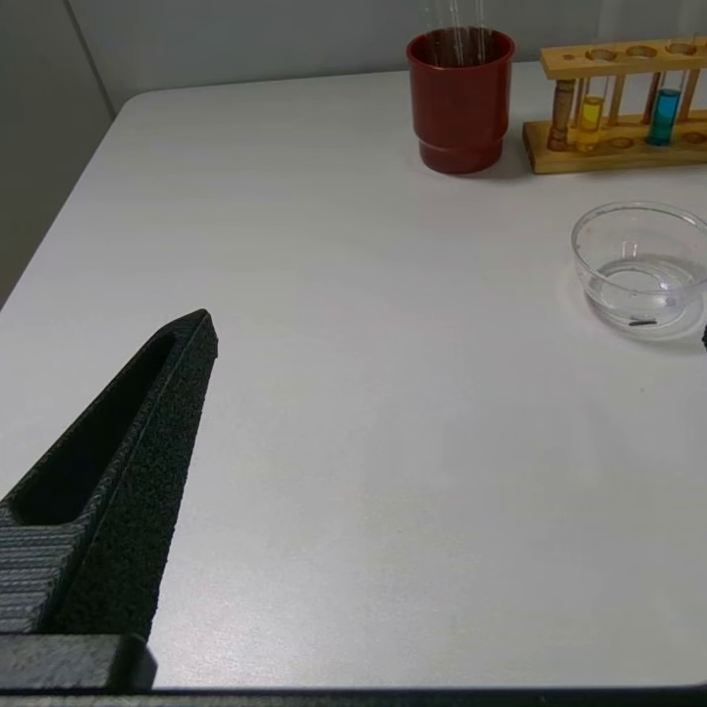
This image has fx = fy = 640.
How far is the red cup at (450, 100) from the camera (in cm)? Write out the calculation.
Physical size ~ 7.3 cm
Endpoints: (411, 100), (508, 100)
Apparent size = 508 - 411 = 97 px
Distance = focal length * physical size / apparent size = 640 * 7.3 / 97 = 48.2 cm
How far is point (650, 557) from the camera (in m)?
0.286
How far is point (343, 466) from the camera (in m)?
0.330
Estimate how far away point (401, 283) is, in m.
0.422
